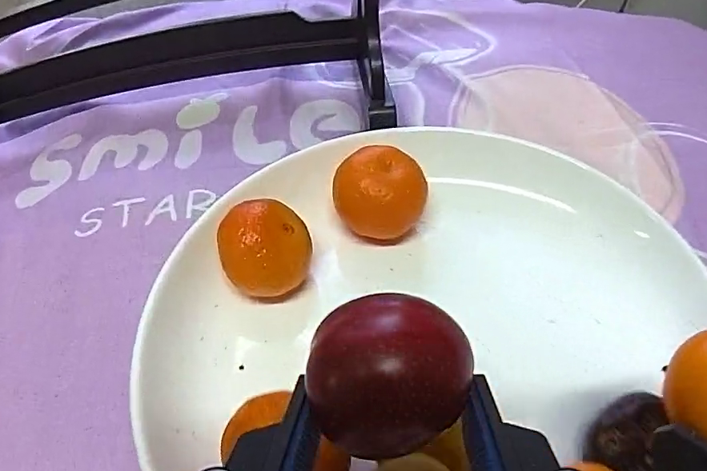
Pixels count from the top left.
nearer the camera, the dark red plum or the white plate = the dark red plum
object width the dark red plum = 4 cm
